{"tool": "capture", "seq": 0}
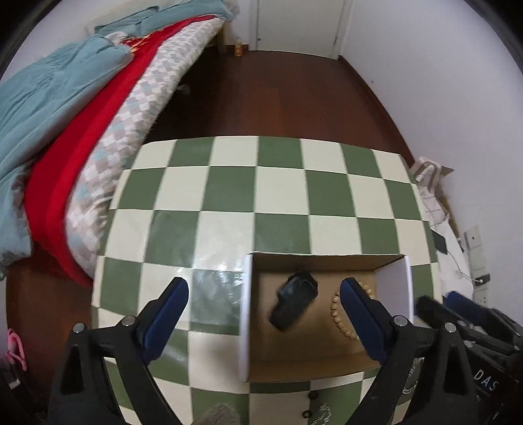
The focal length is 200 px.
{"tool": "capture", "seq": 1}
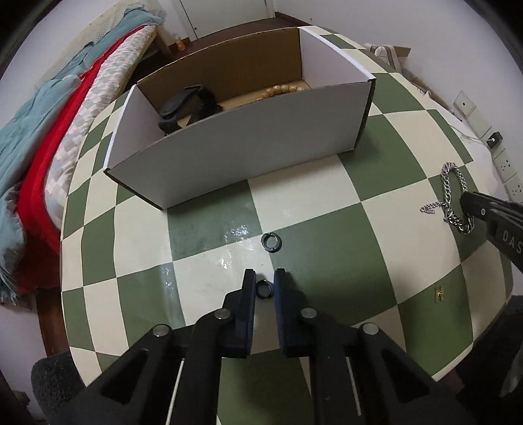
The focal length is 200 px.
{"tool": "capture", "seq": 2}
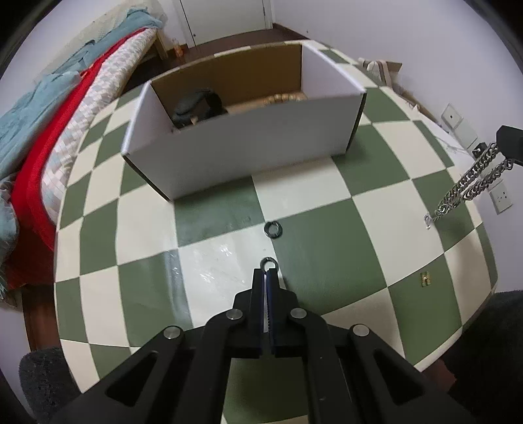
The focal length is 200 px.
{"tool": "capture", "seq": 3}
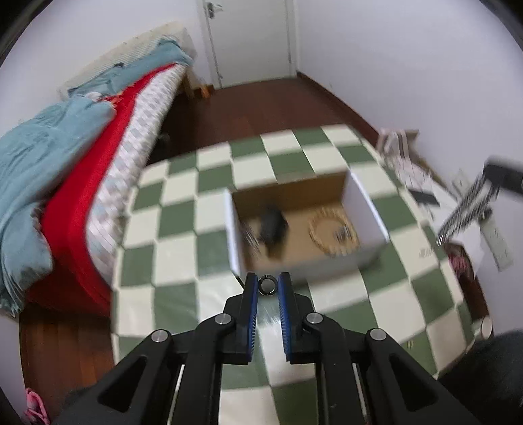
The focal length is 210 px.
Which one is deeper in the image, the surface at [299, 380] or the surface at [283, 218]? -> the surface at [283, 218]
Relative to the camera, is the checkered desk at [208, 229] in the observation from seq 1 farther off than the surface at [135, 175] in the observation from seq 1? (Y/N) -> Y
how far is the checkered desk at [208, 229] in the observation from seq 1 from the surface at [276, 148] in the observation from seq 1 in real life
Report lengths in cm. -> ~7.7 centimeters
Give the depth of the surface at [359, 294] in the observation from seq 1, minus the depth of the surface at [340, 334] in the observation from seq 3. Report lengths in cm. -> 5.4 centimeters
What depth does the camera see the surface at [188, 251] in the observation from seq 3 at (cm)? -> ~30.5 centimeters
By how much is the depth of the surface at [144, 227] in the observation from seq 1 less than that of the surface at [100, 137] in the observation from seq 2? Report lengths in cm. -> 8.2 centimeters
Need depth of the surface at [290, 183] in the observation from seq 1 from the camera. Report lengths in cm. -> ~14.9 centimeters
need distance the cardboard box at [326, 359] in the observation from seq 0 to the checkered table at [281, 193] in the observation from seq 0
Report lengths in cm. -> ~23.4 centimeters
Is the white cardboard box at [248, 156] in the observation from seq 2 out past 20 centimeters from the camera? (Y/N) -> N
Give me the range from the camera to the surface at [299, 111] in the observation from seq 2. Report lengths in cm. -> ~11.8 centimeters
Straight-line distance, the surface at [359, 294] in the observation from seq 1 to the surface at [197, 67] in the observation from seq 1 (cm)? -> ~24.0 centimeters
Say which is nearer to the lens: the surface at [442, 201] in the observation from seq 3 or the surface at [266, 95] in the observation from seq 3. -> the surface at [442, 201] in the observation from seq 3
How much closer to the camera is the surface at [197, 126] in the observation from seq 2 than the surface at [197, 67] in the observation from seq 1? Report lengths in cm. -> 3.7 centimeters
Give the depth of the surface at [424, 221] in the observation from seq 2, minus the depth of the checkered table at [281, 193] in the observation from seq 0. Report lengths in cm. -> -14.5 centimeters
